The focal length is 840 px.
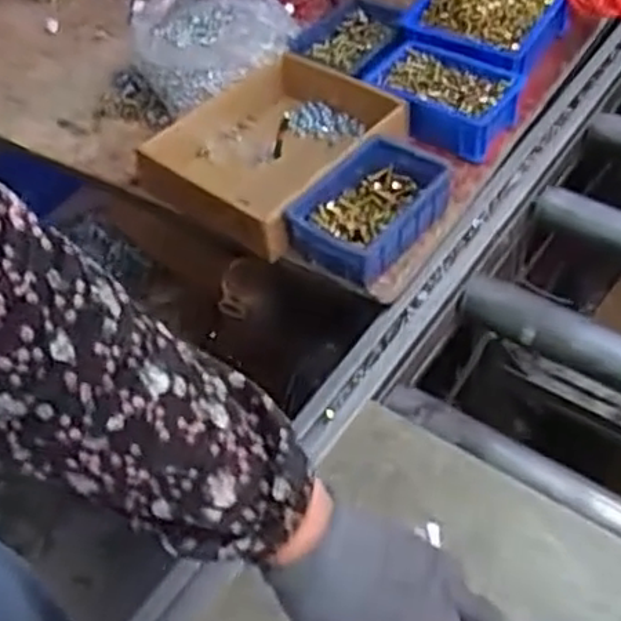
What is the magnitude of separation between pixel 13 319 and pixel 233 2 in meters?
0.69

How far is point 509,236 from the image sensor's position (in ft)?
2.81

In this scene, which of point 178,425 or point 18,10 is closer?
point 178,425

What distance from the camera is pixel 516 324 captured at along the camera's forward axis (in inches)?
30.06

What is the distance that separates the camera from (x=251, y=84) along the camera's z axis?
0.91m

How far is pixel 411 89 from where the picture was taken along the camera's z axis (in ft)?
2.88

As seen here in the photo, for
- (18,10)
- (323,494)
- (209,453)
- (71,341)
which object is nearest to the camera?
(71,341)

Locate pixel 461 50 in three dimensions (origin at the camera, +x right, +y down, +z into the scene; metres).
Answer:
(0.164, -0.283, 0.880)

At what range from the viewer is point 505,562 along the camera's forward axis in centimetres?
60.1

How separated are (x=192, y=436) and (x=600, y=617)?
0.32 meters

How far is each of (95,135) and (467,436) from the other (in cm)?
52.0

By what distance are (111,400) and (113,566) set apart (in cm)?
111.9

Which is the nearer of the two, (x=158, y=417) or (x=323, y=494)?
(x=158, y=417)

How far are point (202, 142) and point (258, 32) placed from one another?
0.15 m

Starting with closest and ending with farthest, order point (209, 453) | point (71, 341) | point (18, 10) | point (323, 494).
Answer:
point (71, 341), point (209, 453), point (323, 494), point (18, 10)

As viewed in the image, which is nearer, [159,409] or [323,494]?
[159,409]

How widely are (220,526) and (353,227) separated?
0.38 meters

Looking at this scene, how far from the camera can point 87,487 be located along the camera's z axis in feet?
1.42

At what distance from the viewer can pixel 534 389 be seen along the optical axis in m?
1.05

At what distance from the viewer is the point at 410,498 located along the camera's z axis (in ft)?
2.10

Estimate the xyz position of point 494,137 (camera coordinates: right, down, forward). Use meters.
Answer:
(0.192, -0.181, 0.850)

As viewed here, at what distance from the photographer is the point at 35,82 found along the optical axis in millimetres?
1002

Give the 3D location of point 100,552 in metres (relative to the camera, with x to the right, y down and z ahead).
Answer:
(-0.332, 0.378, 1.436)
